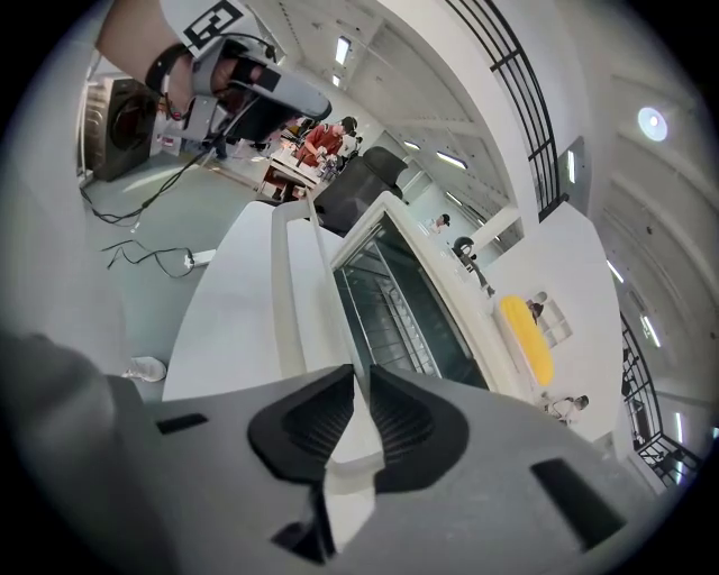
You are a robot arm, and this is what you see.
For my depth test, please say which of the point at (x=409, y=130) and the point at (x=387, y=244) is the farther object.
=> the point at (x=409, y=130)
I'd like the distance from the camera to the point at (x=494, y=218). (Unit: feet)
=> 8.6 feet
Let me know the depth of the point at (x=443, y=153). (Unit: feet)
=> 11.1 feet
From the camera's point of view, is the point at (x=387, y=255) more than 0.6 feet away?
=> yep
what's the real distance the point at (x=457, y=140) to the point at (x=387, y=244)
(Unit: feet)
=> 13.9 feet
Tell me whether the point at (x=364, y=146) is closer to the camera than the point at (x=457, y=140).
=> nope
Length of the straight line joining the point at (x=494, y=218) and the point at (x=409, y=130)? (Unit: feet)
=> 12.9 feet
